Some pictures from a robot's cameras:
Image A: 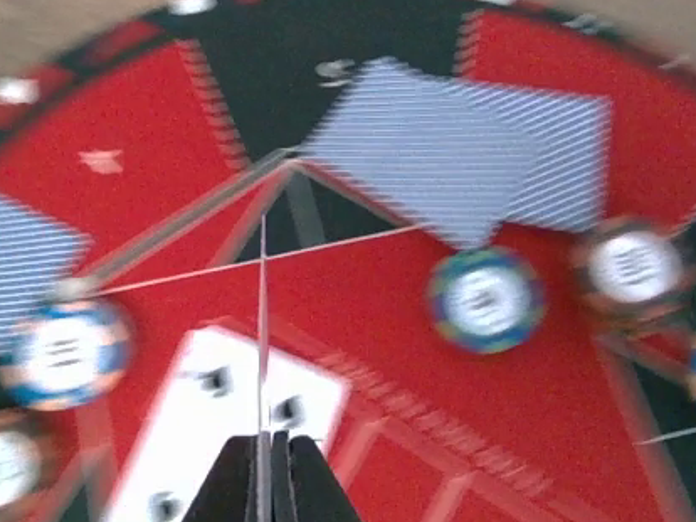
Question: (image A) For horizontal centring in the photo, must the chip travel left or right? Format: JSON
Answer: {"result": "left"}

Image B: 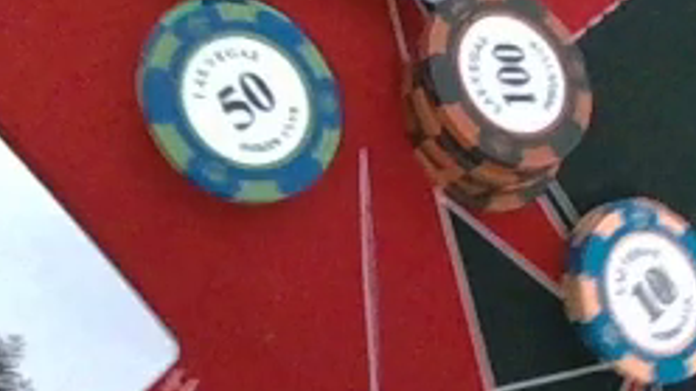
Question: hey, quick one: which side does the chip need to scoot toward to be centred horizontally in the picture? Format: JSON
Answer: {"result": "right"}

